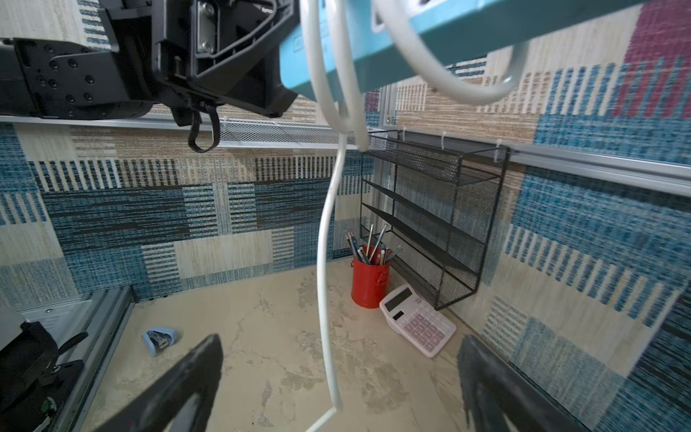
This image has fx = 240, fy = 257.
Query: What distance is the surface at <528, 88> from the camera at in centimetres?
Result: 42.2
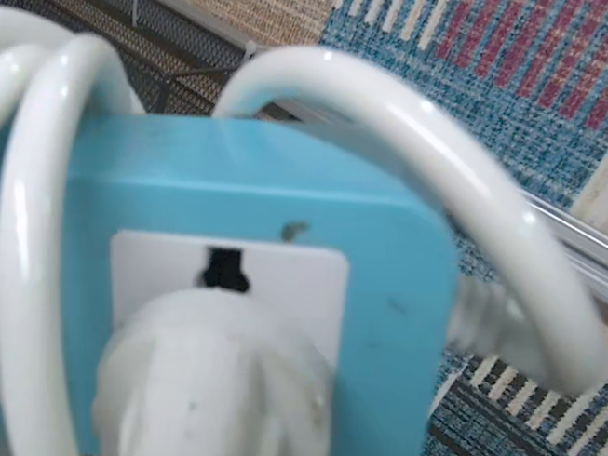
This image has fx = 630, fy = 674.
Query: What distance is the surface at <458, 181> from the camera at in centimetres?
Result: 9.6
